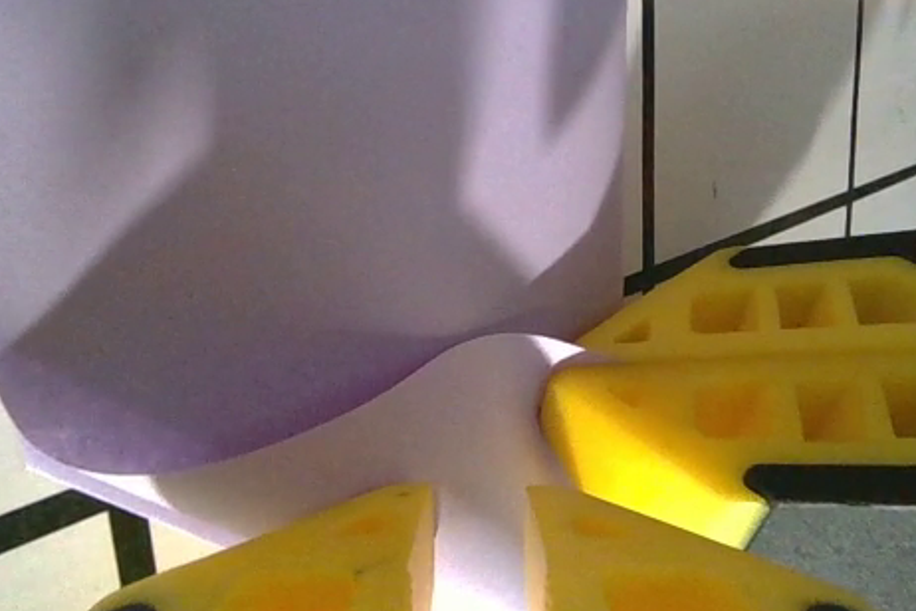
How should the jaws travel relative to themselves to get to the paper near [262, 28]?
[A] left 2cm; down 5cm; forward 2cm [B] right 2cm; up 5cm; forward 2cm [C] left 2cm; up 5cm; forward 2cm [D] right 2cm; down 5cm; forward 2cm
[C]
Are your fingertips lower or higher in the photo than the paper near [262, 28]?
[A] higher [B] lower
[B]
